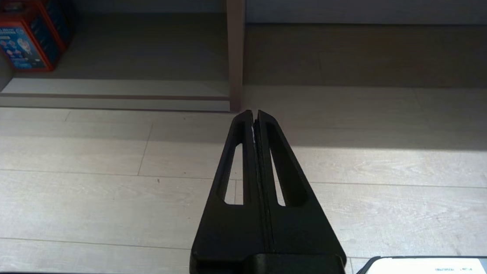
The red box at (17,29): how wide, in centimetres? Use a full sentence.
The red box at (17,29) measures 16.9 centimetres across.
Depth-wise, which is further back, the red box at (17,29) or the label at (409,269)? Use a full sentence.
From the camera's viewpoint, the farther of the red box at (17,29) and the label at (409,269) is the red box.
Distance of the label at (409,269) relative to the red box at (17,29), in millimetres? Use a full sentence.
The distance separating the red box at (17,29) and the label at (409,269) is roughly 1163 millimetres.
